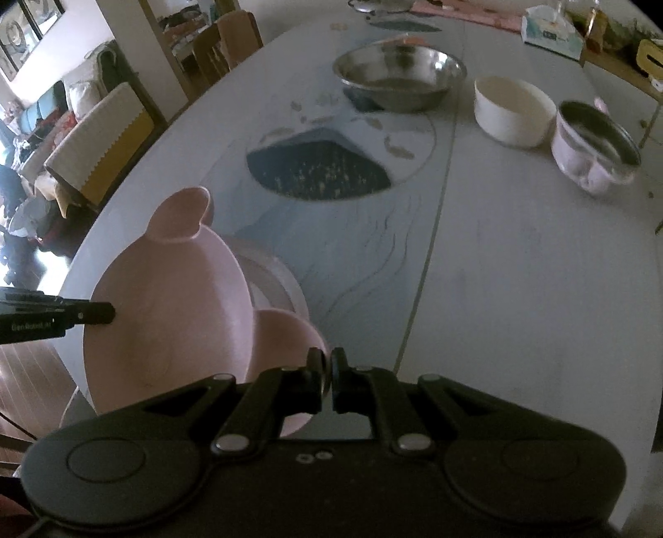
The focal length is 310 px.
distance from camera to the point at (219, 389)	8.0 cm.
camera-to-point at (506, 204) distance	27.6 cm.
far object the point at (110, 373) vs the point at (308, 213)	The point at (308, 213).
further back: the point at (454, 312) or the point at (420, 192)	The point at (420, 192).
